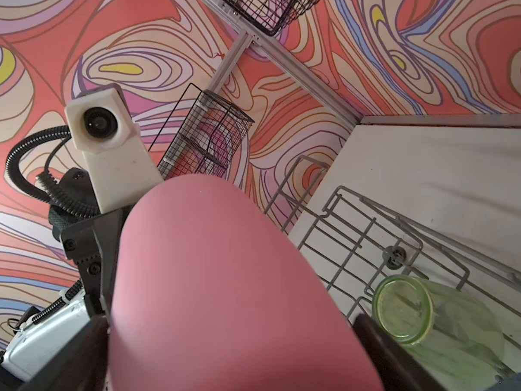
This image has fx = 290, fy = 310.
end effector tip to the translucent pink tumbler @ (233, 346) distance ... 3 cm
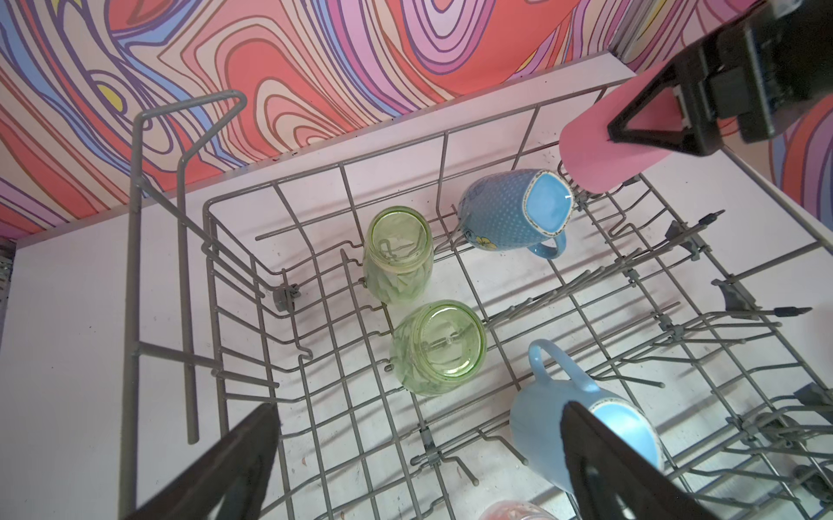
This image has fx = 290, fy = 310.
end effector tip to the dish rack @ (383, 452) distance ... 26 cm
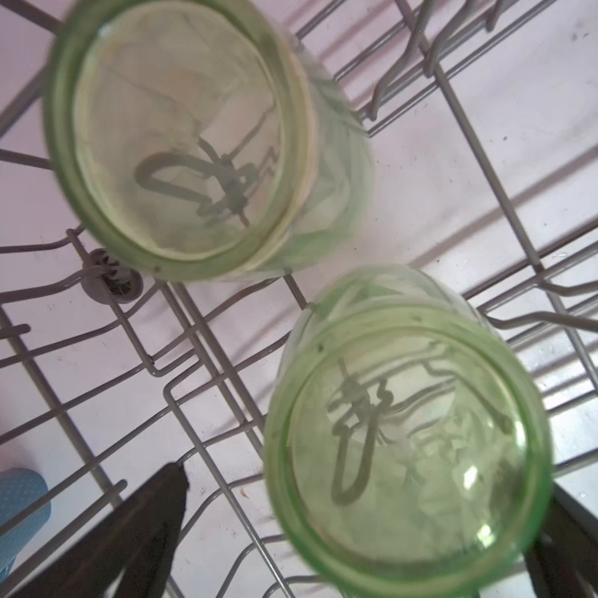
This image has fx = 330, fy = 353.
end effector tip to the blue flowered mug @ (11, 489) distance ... 34 cm
